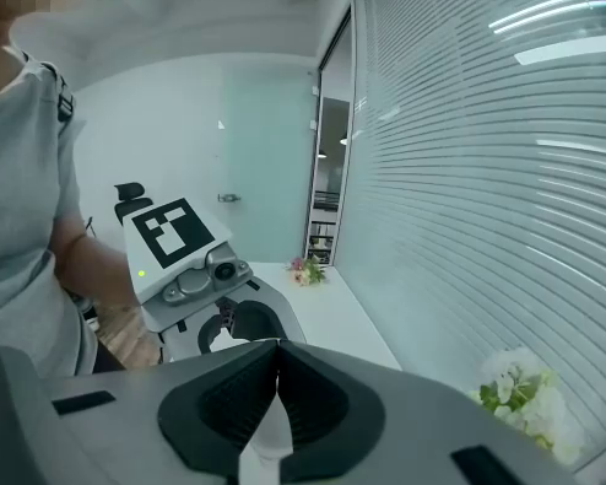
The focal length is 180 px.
1. Checking: how far is pixel (x=407, y=91) from my camera right now? Roughly is fine.
451 millimeters
2. What's the depth to pixel (x=210, y=281)? Roughly is fine.
143 millimeters
3. Is pixel (x=302, y=73) at less than 600 millimeters from the camera? (Y/N)
N
